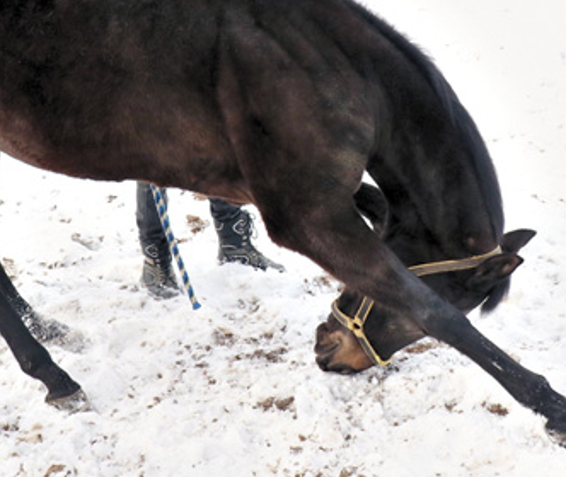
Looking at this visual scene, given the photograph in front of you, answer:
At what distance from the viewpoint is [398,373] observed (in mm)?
2860

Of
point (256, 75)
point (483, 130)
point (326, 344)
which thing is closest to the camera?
point (256, 75)

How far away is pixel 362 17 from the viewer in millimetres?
2544

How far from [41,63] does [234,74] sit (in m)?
0.59

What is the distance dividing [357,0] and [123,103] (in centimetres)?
81

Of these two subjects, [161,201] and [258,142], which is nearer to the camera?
[258,142]

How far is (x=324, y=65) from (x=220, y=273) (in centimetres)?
146

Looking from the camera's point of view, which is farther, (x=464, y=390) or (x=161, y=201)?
(x=161, y=201)

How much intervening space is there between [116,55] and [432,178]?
3.29 feet

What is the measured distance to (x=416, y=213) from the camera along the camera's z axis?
2.53 meters

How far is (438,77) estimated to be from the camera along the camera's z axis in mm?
2501

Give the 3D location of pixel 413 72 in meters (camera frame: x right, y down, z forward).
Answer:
(0.39, -0.50, 2.49)

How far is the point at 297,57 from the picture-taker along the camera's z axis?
93.6 inches

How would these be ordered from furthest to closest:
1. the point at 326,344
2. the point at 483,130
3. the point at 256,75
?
the point at 483,130, the point at 326,344, the point at 256,75

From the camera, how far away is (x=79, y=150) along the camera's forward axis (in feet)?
8.39

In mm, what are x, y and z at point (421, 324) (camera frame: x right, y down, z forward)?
(389, 239, 2395)

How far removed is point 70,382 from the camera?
110 inches

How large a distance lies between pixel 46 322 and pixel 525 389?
5.73ft

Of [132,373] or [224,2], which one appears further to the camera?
[132,373]

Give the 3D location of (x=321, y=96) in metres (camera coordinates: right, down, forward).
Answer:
(0.11, -0.41, 2.36)

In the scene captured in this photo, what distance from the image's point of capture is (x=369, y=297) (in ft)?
8.07

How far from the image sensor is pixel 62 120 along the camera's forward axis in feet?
8.20

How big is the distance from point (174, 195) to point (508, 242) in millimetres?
2231
